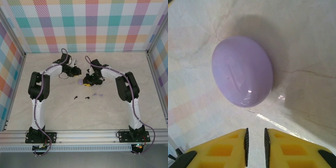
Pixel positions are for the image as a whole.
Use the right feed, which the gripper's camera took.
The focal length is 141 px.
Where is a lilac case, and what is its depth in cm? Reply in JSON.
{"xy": [242, 76], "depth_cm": 8.2}
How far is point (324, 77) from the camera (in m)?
0.072
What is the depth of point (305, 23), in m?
0.069
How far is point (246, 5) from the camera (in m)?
0.087
